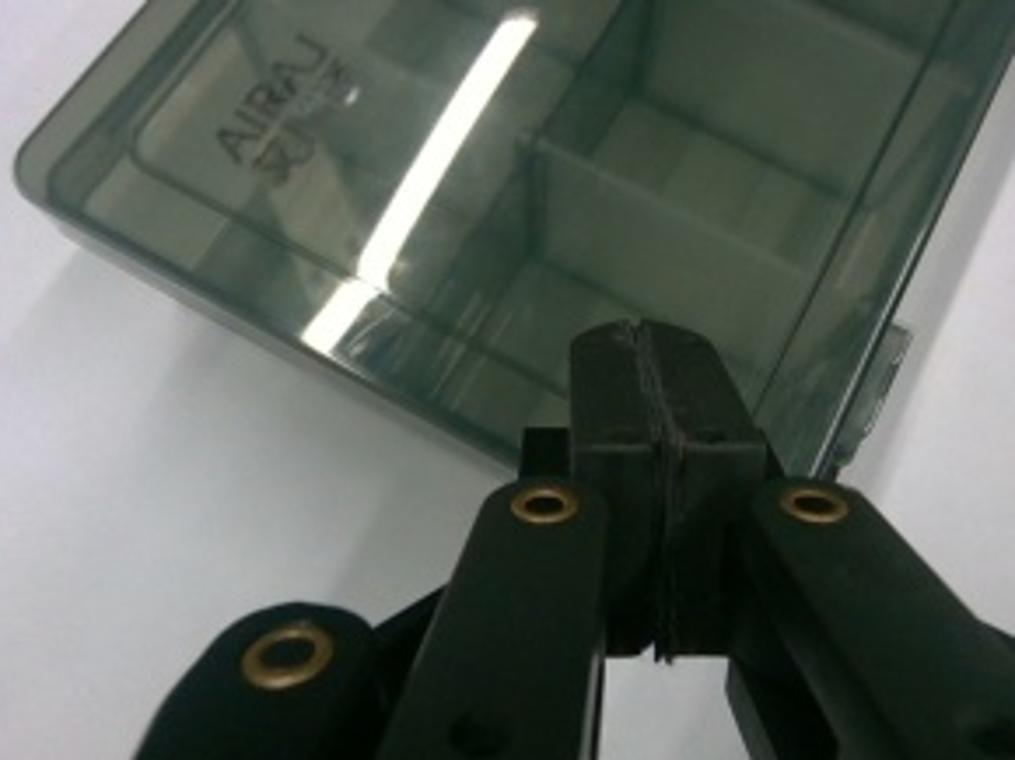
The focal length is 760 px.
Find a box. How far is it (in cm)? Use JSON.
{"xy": [540, 180], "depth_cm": 13.3}
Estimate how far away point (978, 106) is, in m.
0.126
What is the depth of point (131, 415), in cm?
15.7
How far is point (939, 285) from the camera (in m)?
0.172
